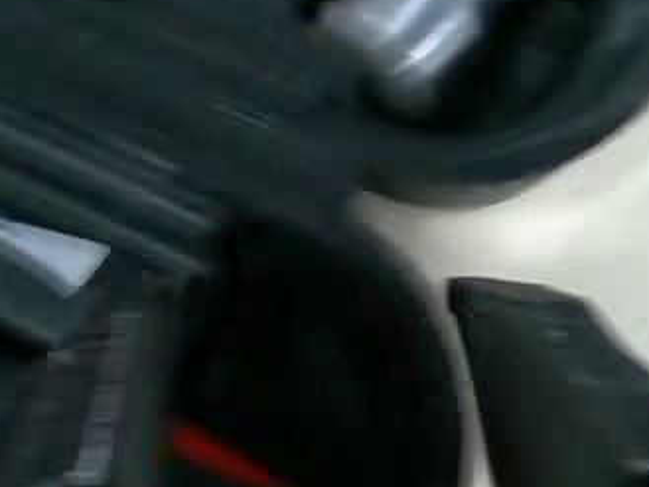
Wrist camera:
How far is the spot at 48,16 away from the spot at 219,436, in cm? -> ~6.5 centimeters
I want to know how far the spot at 334,322 is from the camera. In cm, please. -> ~10.8 centimeters
What's the difference between how far the spot at 219,436 is and how far the spot at 592,371 is from the camera, in cm? -> ~2.8 centimeters
What's the z-distance of the spot at 261,12 from the camera, in cm? -> ~11.0 centimeters
Is distance camera to the spot at 48,16 smaller than 20 centimeters? -> Yep
